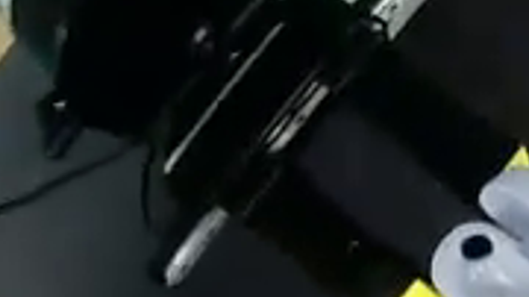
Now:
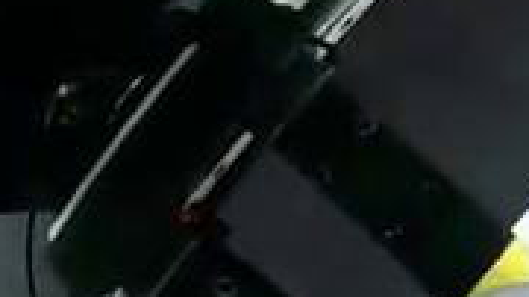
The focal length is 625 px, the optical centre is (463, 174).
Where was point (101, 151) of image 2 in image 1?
[214, 95]
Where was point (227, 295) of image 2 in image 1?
[307, 201]
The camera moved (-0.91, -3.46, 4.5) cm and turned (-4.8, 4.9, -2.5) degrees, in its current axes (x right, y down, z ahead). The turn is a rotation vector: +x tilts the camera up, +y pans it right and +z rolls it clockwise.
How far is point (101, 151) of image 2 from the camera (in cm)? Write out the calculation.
Same point in image 1: (214, 95)
Lens distortion: too large to triangulate
Depth ≈ 11.2 cm
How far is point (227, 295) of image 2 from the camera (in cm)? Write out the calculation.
Same point in image 1: (307, 201)
Lens distortion: too large to triangulate
Depth ≈ 12.4 cm
